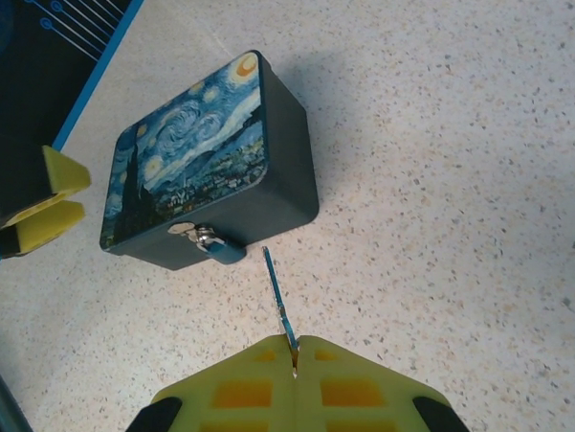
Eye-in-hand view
[INFO] farther from viewpoint the spot at column 26, row 304 vs the spot at column 219, row 388: the spot at column 26, row 304
[INFO] spatial distance the spot at column 55, row 335 to the spot at column 289, row 257: 32.5 centimeters
[INFO] the spot at column 125, row 360 range from camera: 35.3 centimeters
[INFO] the spot at column 349, row 286 camera range: 25.8 centimeters
[INFO] the spot at column 320, row 193 camera depth: 30.2 centimeters
[INFO] measured distance the spot at column 320, row 193 to the spot at column 26, row 304: 44.8 centimeters
[INFO] the spot at column 289, row 257 distance from viewpoint: 29.5 centimeters
[INFO] the spot at column 55, row 335 z-depth: 43.5 centimeters
